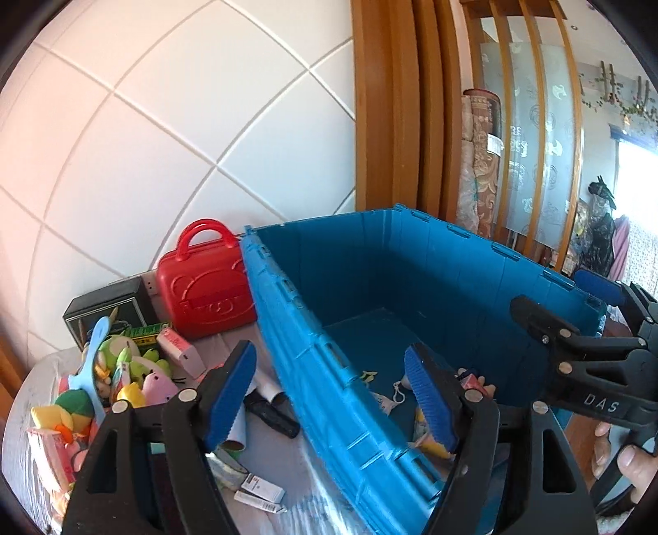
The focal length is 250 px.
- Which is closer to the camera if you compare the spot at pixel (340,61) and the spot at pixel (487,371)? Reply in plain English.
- Checking the spot at pixel (340,61) against the spot at pixel (487,371), the one with less depth is the spot at pixel (487,371).
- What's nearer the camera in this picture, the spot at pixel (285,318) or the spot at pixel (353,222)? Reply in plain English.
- From the camera's viewpoint, the closer of the spot at pixel (285,318) and the spot at pixel (353,222) is the spot at pixel (285,318).
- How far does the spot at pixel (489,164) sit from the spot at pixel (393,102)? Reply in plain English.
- The vector from the spot at pixel (393,102) to the spot at pixel (489,164) has a length of 61.1 cm.
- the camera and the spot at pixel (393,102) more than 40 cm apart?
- yes
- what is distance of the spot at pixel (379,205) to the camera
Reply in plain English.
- The distance between the lens and the spot at pixel (379,205) is 80.0 cm.
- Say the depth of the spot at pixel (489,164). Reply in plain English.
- From where the picture was taken, the spot at pixel (489,164) is about 92.0 cm away.
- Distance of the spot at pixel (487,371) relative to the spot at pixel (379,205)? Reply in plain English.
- Straight-line distance, the spot at pixel (379,205) to the spot at pixel (487,371): 59.7 cm.
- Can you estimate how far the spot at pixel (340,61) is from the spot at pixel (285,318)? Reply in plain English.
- A straight line from the spot at pixel (285,318) to the spot at pixel (340,61) would be 83.7 cm long.
